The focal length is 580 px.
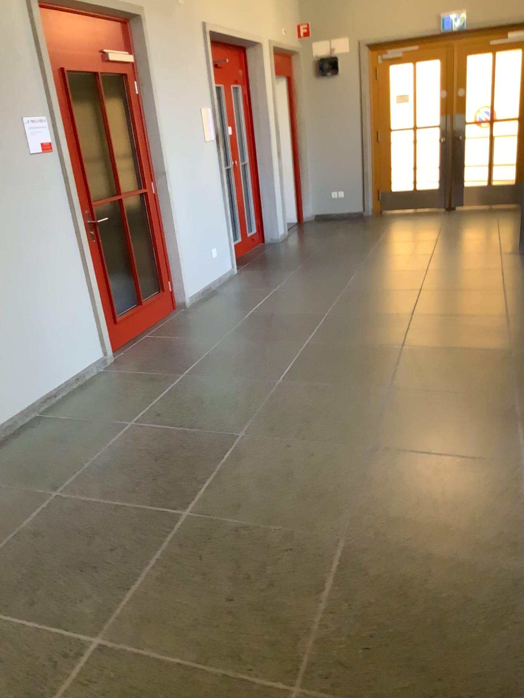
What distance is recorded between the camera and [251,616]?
6.36ft

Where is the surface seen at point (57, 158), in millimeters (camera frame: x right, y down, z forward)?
(-1312, -1183, 3723)

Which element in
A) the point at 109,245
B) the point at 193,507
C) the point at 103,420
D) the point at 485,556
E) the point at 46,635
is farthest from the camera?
the point at 109,245

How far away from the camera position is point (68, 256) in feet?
12.7

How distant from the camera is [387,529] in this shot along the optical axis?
2277 millimetres

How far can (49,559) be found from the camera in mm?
2311

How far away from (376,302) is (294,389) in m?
1.78

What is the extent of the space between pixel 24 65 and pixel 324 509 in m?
3.05

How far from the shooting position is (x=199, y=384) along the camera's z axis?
374 centimetres

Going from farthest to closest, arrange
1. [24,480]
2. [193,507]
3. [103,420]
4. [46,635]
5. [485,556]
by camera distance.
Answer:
[103,420] > [24,480] > [193,507] > [485,556] > [46,635]

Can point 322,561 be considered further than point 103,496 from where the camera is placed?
No

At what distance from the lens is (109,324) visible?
171 inches

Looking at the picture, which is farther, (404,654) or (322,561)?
(322,561)

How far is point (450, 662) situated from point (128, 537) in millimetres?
1305

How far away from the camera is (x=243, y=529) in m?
2.36

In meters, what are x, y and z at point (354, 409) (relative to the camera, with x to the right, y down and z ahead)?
(0.52, 0.37, 3.20)

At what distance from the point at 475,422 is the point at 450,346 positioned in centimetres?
106

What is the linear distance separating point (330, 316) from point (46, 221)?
228cm

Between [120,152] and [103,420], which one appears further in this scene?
[120,152]

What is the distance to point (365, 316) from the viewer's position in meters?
4.65

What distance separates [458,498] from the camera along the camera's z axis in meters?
2.41

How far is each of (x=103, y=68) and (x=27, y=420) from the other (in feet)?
8.63

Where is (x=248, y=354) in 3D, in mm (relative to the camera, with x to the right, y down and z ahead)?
(-89, 94, 4121)
